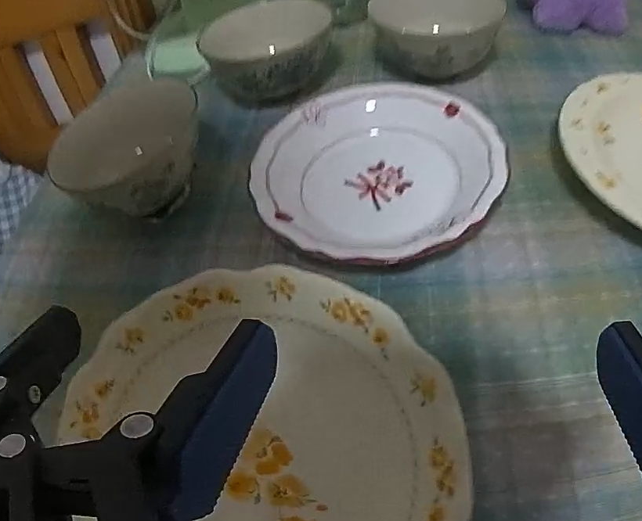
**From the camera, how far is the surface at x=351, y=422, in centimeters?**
23.8

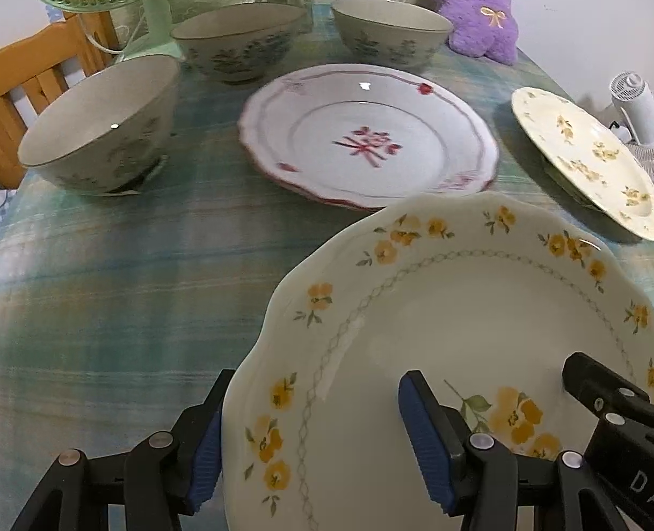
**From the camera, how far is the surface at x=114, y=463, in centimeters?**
6.0

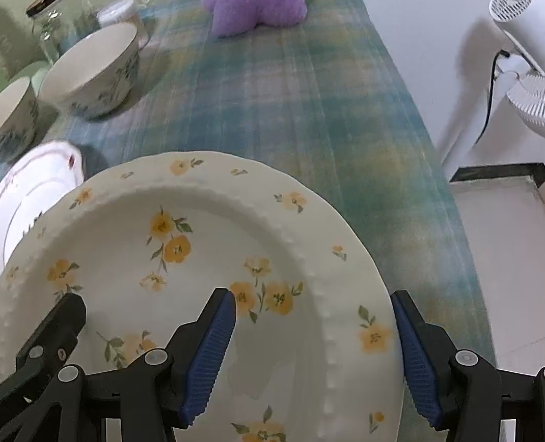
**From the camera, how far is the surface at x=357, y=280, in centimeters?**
10.8

